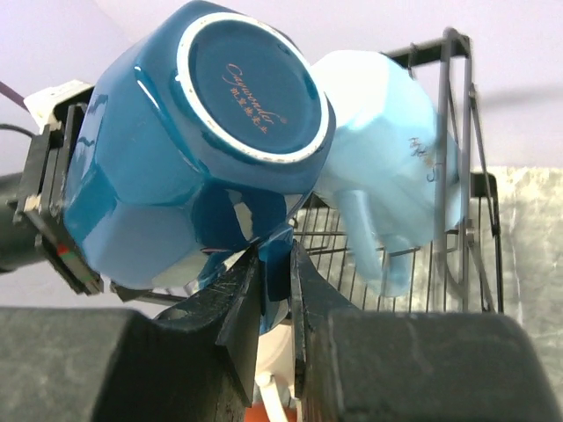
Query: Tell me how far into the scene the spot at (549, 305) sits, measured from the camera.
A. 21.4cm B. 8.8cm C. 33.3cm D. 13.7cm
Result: C
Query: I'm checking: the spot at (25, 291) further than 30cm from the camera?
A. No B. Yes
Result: B
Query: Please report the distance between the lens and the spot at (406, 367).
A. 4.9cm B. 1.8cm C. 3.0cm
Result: C
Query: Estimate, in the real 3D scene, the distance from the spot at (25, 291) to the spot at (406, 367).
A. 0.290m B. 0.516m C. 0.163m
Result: B
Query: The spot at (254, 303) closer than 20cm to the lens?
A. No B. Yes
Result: B
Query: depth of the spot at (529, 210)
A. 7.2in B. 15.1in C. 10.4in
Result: B
